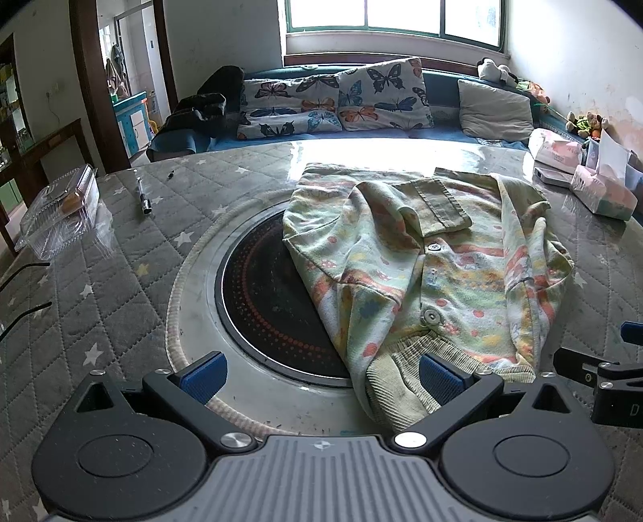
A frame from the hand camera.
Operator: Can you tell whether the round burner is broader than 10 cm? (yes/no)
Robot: no
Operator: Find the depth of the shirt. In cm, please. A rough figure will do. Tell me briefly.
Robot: The camera is 25 cm from the shirt.
